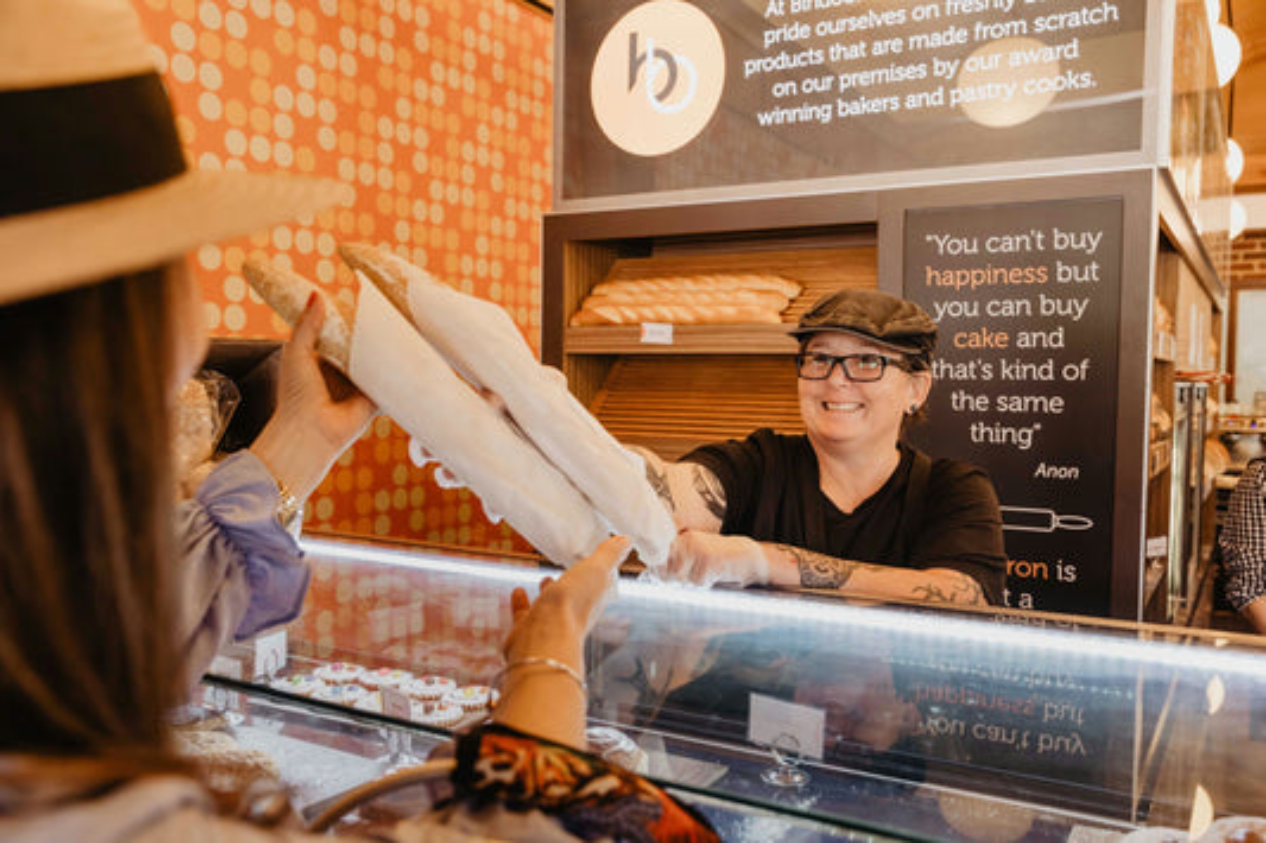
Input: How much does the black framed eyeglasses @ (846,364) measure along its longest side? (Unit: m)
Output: Approximately 0.168 metres.
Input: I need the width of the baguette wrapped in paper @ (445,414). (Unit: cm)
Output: Approximately 7.6 centimetres.
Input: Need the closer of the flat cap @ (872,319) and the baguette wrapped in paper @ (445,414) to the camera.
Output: The baguette wrapped in paper.
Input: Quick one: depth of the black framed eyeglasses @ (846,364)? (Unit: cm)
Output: Approximately 210.1 centimetres.
